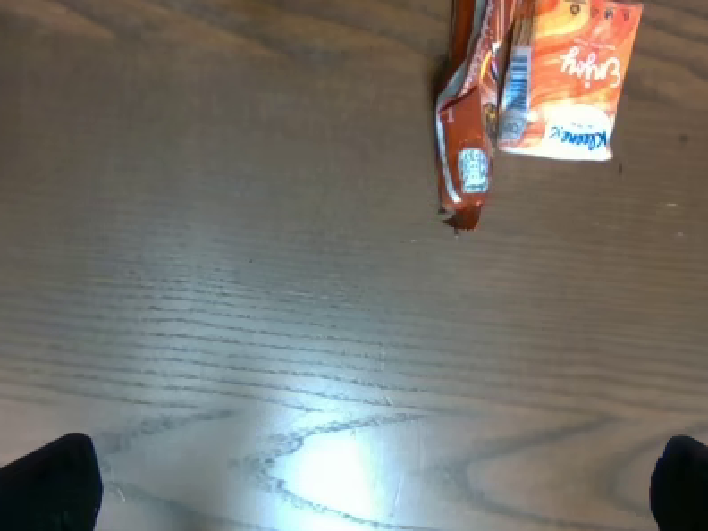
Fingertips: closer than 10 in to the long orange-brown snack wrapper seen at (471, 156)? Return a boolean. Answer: True
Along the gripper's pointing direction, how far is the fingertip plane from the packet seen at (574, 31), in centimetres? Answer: 20.5 cm.
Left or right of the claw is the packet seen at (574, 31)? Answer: Right.
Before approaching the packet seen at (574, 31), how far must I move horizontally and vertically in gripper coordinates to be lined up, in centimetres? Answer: Right by 8.9 cm, then up by 5.1 cm.
